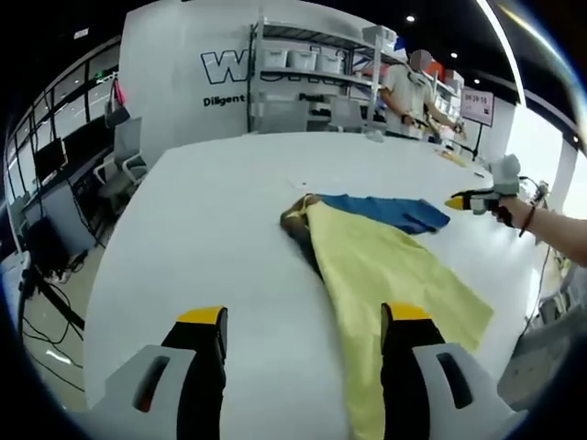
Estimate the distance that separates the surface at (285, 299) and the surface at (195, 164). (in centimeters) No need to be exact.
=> 55 centimeters
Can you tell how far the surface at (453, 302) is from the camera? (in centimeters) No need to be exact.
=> 21 centimeters
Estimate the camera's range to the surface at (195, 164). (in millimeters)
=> 569 millimeters
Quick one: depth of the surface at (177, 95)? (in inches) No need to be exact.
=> 65 inches
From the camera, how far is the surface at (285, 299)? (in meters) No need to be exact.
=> 0.23 meters
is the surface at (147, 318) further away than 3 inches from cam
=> Yes
